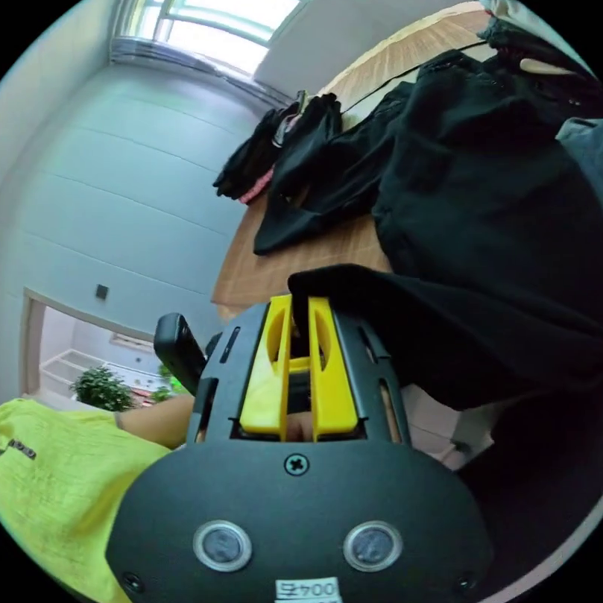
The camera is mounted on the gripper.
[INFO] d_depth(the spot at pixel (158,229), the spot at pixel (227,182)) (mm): 445
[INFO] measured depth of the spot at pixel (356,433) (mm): 59
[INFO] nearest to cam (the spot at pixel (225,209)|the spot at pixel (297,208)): spot at pixel (297,208)
